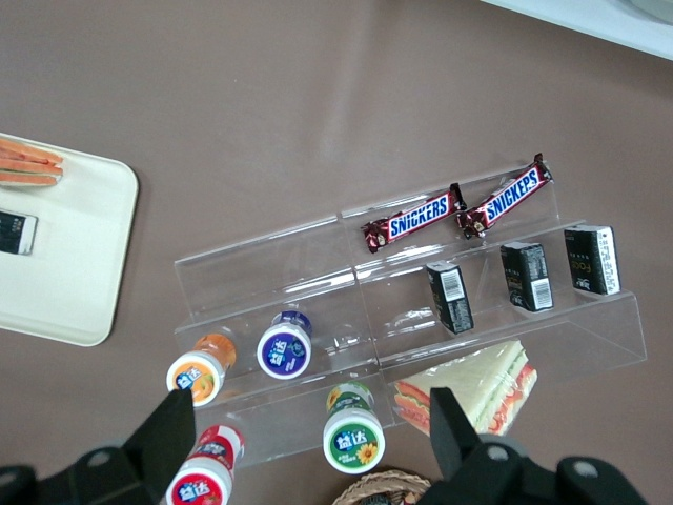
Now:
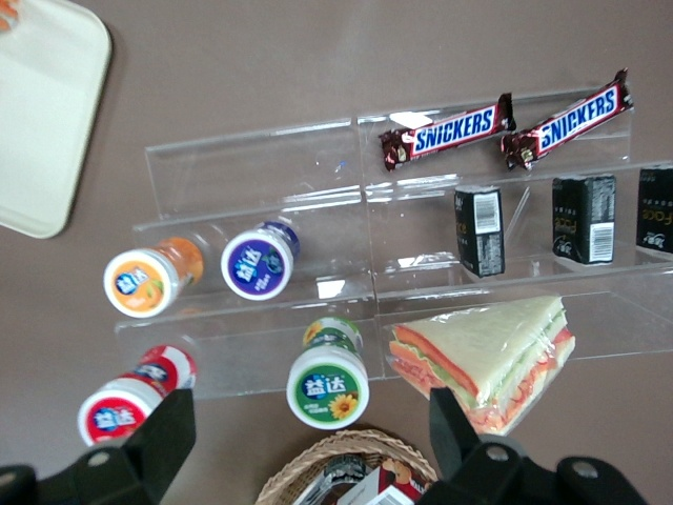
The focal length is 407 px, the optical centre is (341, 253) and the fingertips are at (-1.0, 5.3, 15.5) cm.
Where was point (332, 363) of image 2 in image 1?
[354, 422]
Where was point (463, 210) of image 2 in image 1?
[434, 284]
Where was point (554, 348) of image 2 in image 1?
[517, 384]
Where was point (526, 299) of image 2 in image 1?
[493, 346]
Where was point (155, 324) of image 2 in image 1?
[206, 409]
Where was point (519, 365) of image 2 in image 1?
[491, 402]
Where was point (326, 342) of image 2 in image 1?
[346, 405]
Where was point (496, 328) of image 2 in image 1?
[472, 375]
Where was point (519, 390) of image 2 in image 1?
[495, 421]
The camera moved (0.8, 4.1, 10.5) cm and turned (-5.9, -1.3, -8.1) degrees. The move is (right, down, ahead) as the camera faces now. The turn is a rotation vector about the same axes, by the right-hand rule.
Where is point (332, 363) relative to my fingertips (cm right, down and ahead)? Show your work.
Match in image 1: (354, 422)
Lens distortion: small, but the shift is too small to rely on once the turn is undone
Depth ≈ 26.9 cm
Right of the camera = (x - centre x) * depth / focal length = (332 - 341) * 26.9 / 407 = -0.6 cm
Down from the camera = (y - centre y) * depth / focal length = (363 - 253) * 26.9 / 407 = 7.3 cm
Offset = (right, down, depth) - fingertips = (-0.6, 7.3, 26.9) - (-1.0, 5.3, 15.5) = (0.4, 2.0, 11.4) cm
Is that point where the fingertips would close? no
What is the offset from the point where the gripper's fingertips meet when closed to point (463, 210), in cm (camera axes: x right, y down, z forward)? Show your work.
Match in image 1: (434, 284)
Lens distortion: small
Corrected for the turn = (434, 284) rotated by (5.9, 1.3, 8.1) degrees = (441, 256)
Disparity in y = 256 - 210 = 46 px
Pixels from centre = 256 - 253 = 3 px
Depth = (focal length * move down - pixels from centre * move ahead) / disparity = (407 * 4.1 - 3 * 10.5) / 46 = (1668.7 - 31.5) / 46 = 1637.2 / 46 = 35.6 cm
Right of the camera = (x - centre x) * depth / focal length = (463 - 341) * 35.6 / 407 = 10.7 cm
Down from the camera = (y - centre y) * depth / focal length = (210 - 253) * 35.6 / 407 = -3.8 cm
Offset = (right, down, depth) - fingertips = (10.7, -3.8, 35.6) - (-1.0, 5.3, 15.5) = (11.7, -9.1, 20.1) cm
Is that point where the fingertips would close? no
